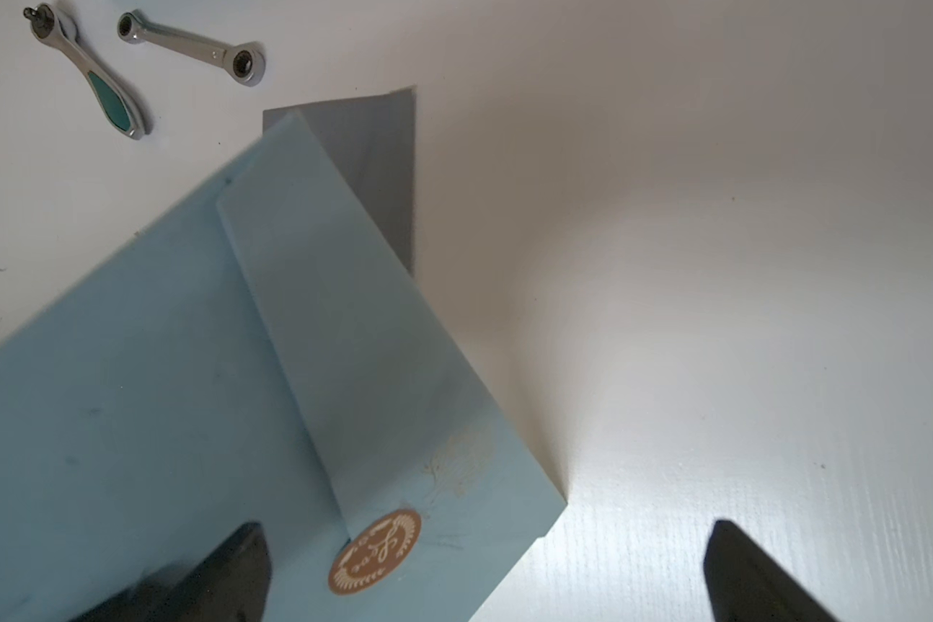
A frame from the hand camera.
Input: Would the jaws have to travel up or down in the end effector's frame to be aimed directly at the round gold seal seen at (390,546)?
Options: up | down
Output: down
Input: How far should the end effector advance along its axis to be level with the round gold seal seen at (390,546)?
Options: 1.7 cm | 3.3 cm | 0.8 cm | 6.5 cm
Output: 3.3 cm
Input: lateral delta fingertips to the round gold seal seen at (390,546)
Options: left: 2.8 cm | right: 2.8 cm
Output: left: 2.8 cm
